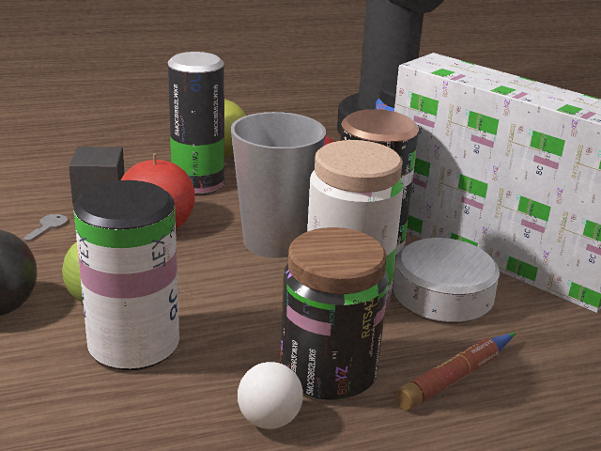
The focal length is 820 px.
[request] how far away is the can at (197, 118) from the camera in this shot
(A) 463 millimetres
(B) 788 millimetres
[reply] B
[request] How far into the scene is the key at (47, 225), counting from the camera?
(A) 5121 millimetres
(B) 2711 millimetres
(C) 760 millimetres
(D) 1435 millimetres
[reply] C
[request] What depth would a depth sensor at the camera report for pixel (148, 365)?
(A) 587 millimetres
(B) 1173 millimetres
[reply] A
